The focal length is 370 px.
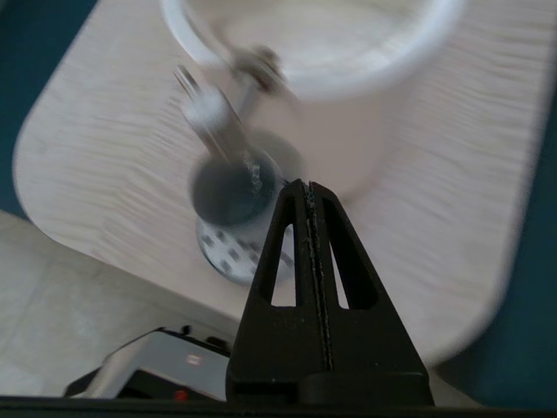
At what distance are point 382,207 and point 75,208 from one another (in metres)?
0.39

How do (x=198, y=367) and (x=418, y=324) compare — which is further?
(x=198, y=367)

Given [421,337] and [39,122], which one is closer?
[421,337]

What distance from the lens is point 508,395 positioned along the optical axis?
645mm

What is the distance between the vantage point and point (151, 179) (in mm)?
483

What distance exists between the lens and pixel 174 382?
0.90 meters

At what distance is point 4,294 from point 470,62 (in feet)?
5.01

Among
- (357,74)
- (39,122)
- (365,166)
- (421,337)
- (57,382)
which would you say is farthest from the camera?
(57,382)

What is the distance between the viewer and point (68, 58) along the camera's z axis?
550 mm

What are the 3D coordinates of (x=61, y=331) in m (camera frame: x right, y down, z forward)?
(-0.723, 0.409, 1.218)

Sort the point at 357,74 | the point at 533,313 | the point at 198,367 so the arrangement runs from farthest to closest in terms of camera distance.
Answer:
the point at 198,367
the point at 533,313
the point at 357,74

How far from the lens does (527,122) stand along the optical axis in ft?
1.51

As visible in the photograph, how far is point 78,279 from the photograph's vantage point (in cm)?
125.9

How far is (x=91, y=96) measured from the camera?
527mm

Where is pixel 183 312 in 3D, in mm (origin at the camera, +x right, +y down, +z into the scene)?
(-306, 331, 1185)

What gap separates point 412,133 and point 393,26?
270 mm

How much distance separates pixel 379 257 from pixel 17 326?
1.33 meters

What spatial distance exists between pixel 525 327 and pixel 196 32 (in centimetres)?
72.9

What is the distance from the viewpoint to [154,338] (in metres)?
0.93

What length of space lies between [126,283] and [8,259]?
47.6 cm

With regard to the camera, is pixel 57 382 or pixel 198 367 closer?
pixel 198 367

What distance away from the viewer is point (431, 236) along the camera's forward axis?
1.421 ft

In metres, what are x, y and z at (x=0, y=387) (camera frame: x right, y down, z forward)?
(-0.907, 0.582, 1.184)
